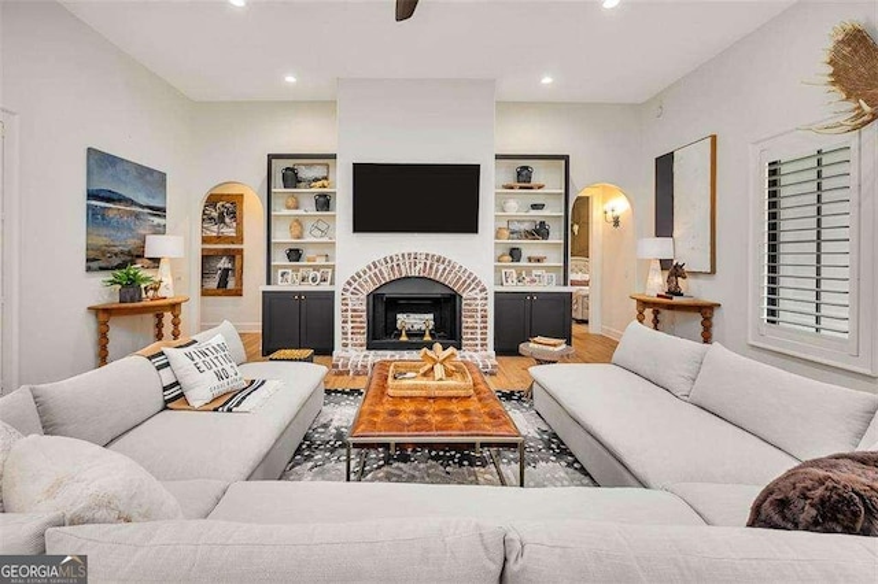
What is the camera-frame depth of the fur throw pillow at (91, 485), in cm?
102.0
